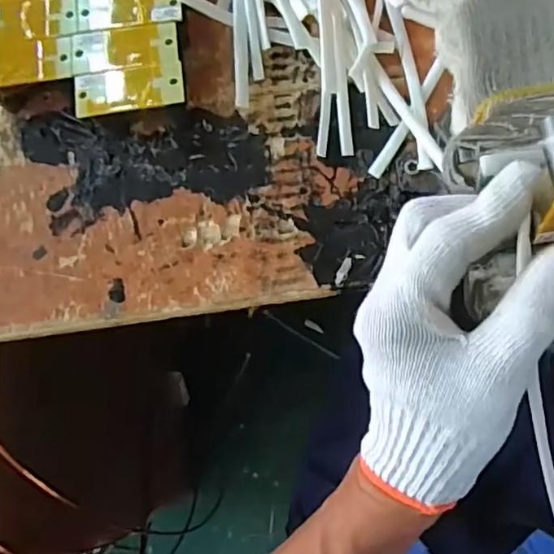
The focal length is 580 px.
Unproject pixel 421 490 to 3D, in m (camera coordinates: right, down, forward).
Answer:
(0.068, 0.098, 0.259)

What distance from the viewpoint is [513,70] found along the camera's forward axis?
0.925ft

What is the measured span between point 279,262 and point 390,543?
199mm

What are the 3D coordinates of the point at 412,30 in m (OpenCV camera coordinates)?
(0.103, -0.185, 0.421)

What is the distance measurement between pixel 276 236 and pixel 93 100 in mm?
151

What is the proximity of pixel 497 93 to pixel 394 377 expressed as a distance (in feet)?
0.512

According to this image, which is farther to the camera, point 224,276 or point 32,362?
point 32,362

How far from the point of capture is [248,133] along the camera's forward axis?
432 mm

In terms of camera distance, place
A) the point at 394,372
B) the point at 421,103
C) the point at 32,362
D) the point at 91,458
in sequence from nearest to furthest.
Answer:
the point at 394,372 → the point at 421,103 → the point at 32,362 → the point at 91,458

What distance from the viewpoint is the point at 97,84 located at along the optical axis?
1.407 feet

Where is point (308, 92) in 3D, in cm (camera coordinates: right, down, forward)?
(2.7, -13.6, 42.8)

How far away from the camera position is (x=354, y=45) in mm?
418

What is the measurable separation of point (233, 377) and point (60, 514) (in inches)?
15.66

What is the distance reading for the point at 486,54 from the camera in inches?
11.31

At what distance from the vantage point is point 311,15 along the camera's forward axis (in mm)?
427

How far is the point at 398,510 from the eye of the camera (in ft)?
0.870

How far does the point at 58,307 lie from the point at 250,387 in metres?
0.774

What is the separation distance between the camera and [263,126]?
1.411 feet

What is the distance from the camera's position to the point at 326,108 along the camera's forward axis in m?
0.413

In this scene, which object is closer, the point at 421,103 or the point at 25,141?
the point at 421,103

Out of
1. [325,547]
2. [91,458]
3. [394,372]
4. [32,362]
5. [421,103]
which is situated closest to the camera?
[394,372]

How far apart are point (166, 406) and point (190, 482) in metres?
0.155

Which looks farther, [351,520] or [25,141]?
[25,141]
